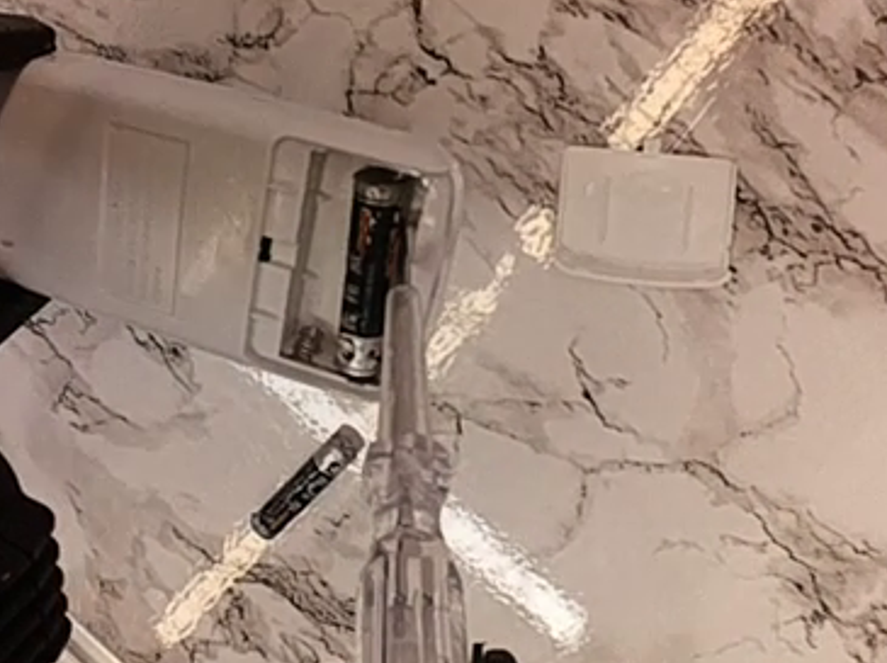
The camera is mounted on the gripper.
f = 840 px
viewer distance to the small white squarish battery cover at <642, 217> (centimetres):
22
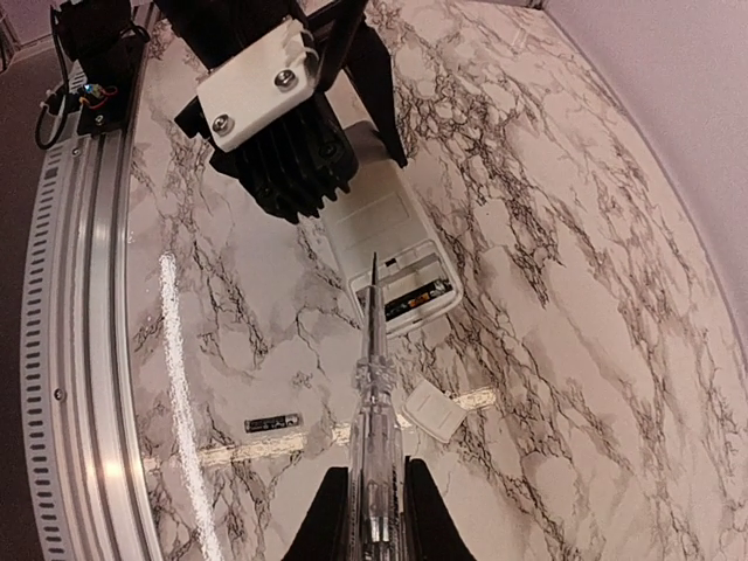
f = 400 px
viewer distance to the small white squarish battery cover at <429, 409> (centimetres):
31
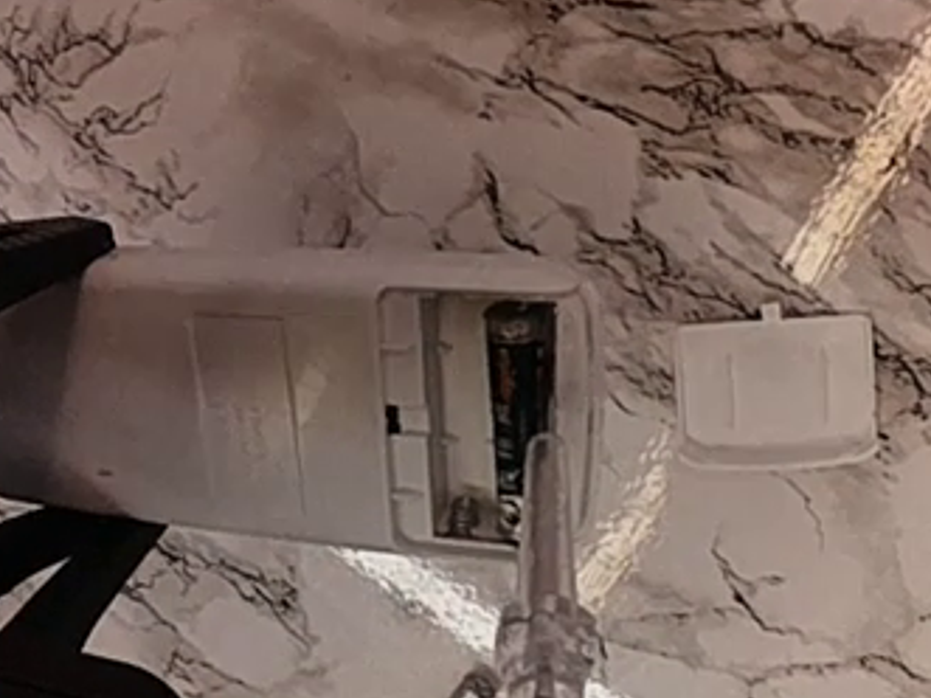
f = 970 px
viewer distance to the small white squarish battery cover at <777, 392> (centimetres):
23
